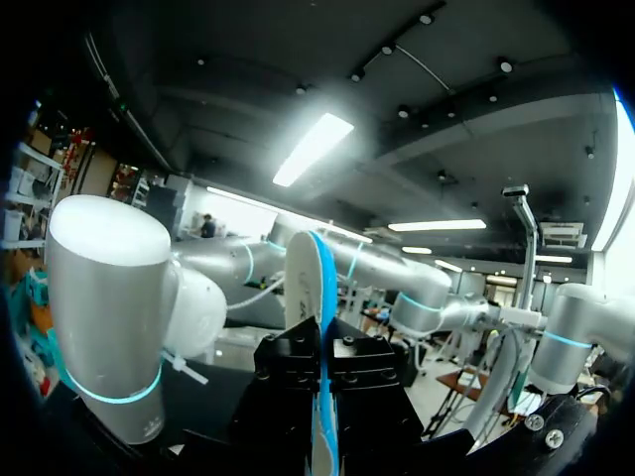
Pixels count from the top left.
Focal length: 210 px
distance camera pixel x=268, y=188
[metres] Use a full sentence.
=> The camera is separated from pixel x=268, y=188 by 5.50 m.
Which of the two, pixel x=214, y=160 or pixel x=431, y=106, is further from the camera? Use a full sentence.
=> Comparing pixel x=214, y=160 with pixel x=431, y=106, the object at greater depth is pixel x=214, y=160.
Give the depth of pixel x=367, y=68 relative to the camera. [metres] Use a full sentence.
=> In this image, the depth of pixel x=367, y=68 is roughly 1.58 m.
